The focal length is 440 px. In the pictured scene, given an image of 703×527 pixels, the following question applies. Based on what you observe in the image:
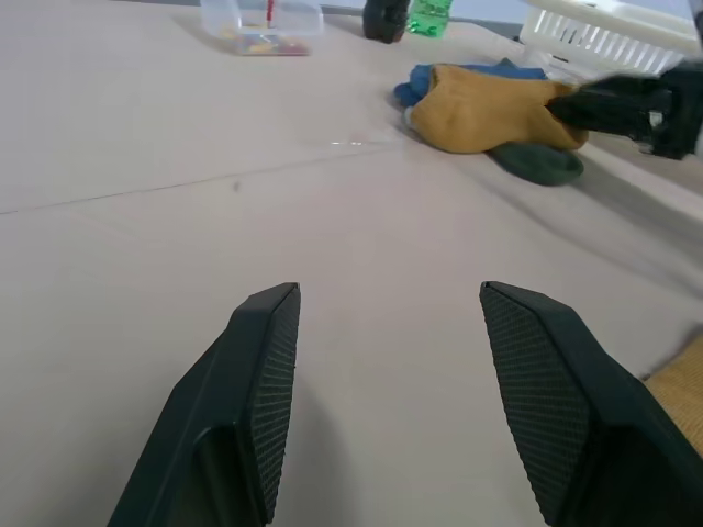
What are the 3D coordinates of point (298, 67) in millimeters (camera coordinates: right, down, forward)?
(-50, -191, 417)

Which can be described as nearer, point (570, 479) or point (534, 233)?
point (570, 479)

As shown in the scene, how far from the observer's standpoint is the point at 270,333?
74 mm

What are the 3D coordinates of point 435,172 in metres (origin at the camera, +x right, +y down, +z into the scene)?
(0.058, -0.063, 0.295)

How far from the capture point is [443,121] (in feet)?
1.060

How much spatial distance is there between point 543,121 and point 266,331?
1.095ft

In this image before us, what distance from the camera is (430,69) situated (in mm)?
366

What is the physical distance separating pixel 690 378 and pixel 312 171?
210 millimetres

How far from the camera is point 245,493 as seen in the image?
0.065m

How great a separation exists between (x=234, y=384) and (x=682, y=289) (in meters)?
0.266

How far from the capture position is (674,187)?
1.182 ft

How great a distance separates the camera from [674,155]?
0.276 meters

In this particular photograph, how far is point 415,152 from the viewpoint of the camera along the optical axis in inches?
12.40

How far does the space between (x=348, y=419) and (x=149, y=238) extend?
0.381 ft

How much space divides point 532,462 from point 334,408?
2.87 inches

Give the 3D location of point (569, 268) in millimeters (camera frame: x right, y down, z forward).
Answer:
(119, 2, 233)

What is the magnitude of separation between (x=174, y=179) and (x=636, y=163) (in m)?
0.391

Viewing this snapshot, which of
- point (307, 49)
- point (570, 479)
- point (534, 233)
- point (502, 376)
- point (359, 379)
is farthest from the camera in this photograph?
point (307, 49)

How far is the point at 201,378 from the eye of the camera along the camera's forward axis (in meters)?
0.068

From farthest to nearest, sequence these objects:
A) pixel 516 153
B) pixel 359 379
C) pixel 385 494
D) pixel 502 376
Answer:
pixel 516 153
pixel 359 379
pixel 385 494
pixel 502 376

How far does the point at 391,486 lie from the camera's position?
121 millimetres

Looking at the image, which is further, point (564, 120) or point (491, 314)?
point (564, 120)

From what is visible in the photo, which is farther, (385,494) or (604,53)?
(604,53)
